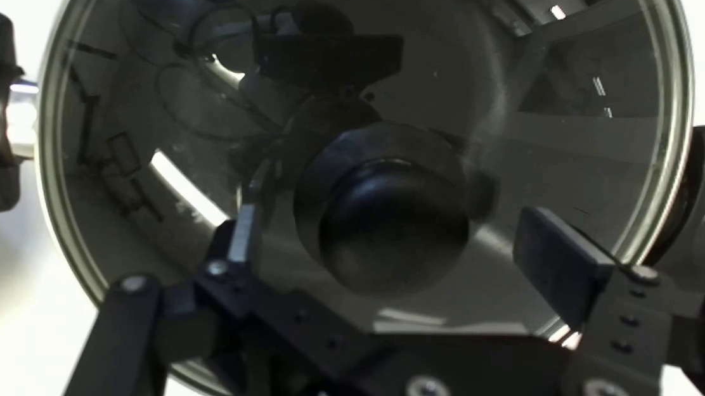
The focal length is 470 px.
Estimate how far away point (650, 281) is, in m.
0.112
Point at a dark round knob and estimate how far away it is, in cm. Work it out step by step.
Position in the image: (393, 227)
Endpoints: (320, 225), (467, 230)
Size in the image = sqrt((467 - 320)**2 + (230 - 225)**2) = 147 px
Physical size ~ 4.4 cm
Depth = focal length * physical size / size in the image = 470 * 4.4 / 147 = 14.1 cm
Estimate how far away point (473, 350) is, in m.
0.092
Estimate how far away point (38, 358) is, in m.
0.327
